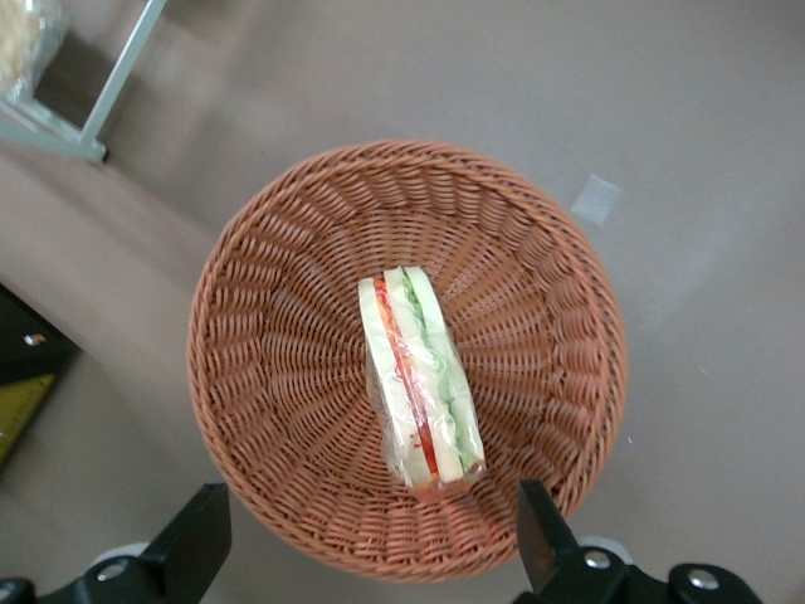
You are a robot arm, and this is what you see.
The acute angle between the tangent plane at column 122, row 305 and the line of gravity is 90°.
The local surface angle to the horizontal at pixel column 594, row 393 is 67°.
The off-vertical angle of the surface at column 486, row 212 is 27°.
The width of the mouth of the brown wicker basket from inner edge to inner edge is 27.4 cm.
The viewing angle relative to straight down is 9°.
